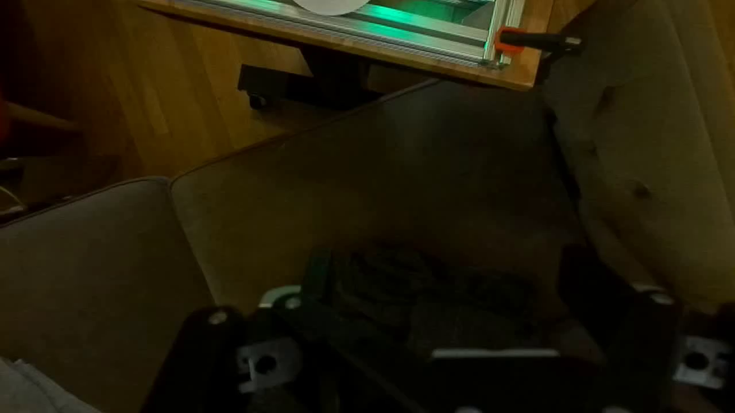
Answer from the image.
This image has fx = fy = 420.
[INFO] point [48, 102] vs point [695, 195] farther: point [48, 102]
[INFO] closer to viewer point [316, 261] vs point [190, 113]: point [316, 261]
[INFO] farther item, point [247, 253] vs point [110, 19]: point [110, 19]
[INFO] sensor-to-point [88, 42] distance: 4.3 ft
